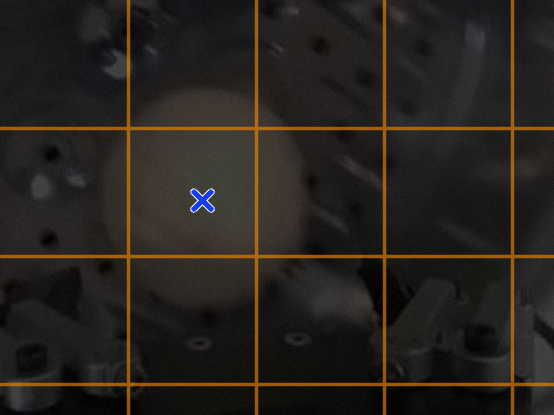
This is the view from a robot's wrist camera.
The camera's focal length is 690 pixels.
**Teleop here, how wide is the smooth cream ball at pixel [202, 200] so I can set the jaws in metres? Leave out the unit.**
0.069

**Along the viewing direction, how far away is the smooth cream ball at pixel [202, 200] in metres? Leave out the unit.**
0.209

